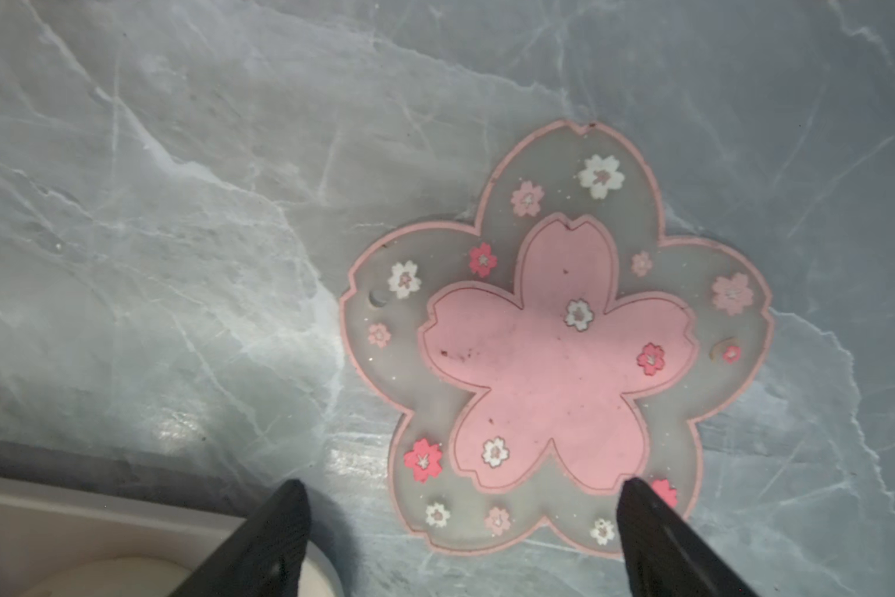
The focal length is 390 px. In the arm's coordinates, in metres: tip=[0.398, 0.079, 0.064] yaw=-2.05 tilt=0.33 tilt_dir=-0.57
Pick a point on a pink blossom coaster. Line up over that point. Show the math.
Pink blossom coaster: at (551, 334)
Going straight down, the gripper lands at: (454, 402)
Gap right in the image ≈ 0.035 m
Gap up in the image ≈ 0.024 m
Image right, in the arm's axes = (cos(yaw), sin(yaw)) = (cos(-2.05), sin(-2.05)) = (-0.461, -0.887)
Image up, in the arm's axes = (-sin(yaw), cos(yaw)) = (0.887, -0.461)
Move = gap right × image right + gap up × image up = 0.035 × (-0.461, -0.887) + 0.024 × (0.887, -0.461) = (0.005, -0.042) m
Goal = tip + move = (0.398, 0.079) + (0.005, -0.042) = (0.403, 0.037) m
Length of the move = √(0.005² + (-0.042)²) = 0.042 m
Lined up already (within 0.02 m)? 0.042 ≥ 0.02, so no
